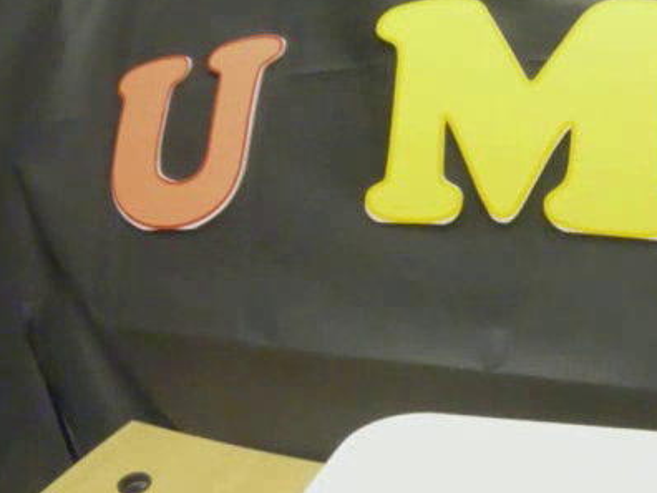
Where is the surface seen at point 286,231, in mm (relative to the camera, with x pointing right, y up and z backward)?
(-55, 23, -674)

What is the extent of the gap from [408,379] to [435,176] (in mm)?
271

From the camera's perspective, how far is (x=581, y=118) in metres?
0.484

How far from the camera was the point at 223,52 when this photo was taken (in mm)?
719

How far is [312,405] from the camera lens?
688mm

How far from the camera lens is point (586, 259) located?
50.3 centimetres

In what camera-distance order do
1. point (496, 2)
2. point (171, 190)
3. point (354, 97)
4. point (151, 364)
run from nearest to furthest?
point (496, 2), point (354, 97), point (171, 190), point (151, 364)

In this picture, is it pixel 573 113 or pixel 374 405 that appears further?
pixel 374 405

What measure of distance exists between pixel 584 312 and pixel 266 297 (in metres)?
0.399

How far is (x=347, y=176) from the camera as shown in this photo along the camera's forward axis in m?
0.630

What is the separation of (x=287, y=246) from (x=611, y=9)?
18.90 inches

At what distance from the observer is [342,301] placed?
2.119 ft

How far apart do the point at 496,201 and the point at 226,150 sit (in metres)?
0.378

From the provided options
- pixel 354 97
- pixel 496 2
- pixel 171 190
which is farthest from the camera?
pixel 171 190

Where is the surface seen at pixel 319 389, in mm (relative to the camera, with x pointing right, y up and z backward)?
(-18, -205, -677)

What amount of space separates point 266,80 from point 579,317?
0.526 m

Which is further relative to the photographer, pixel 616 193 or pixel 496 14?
pixel 496 14

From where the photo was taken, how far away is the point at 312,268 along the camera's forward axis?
25.99 inches

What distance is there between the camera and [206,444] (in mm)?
789

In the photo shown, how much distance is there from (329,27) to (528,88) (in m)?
0.280

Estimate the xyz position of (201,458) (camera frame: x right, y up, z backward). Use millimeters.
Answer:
(-222, -336, -745)

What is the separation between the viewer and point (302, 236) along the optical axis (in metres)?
0.663
